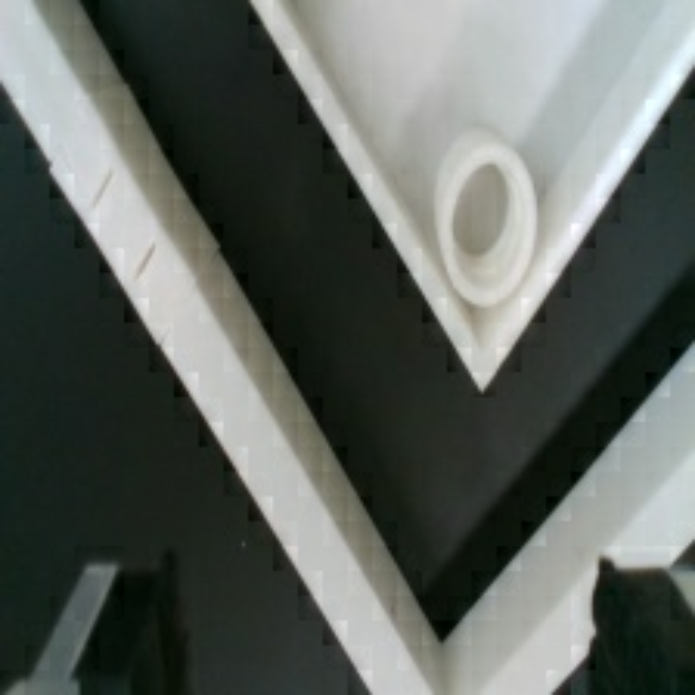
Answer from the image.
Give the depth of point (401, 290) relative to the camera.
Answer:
It's about 21 cm away.
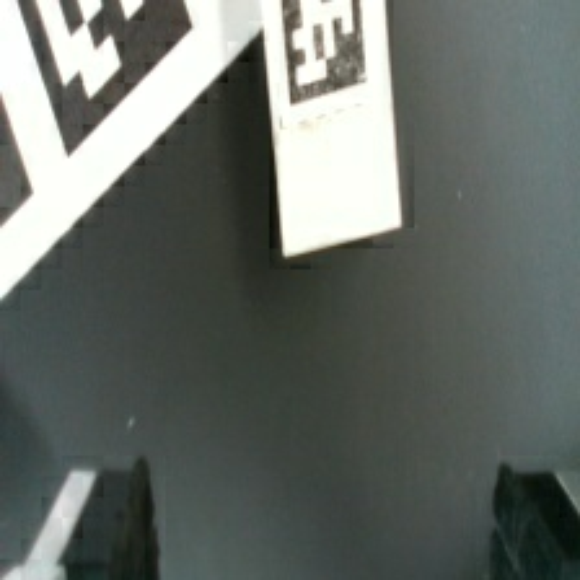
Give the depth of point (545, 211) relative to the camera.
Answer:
It's about 13 cm away.
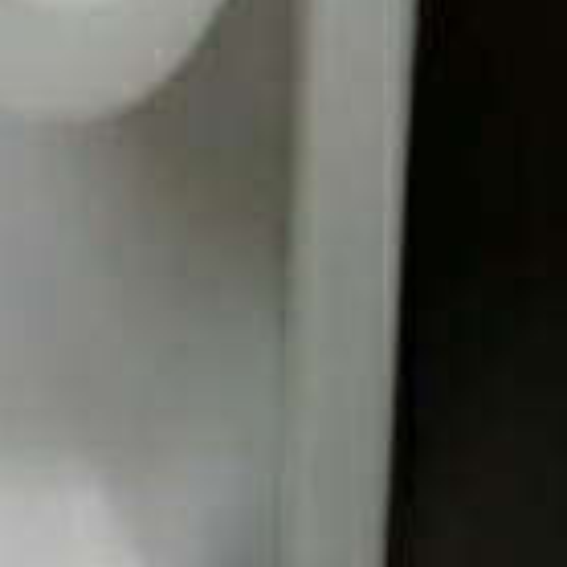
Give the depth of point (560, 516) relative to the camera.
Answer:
It's about 9 cm away.
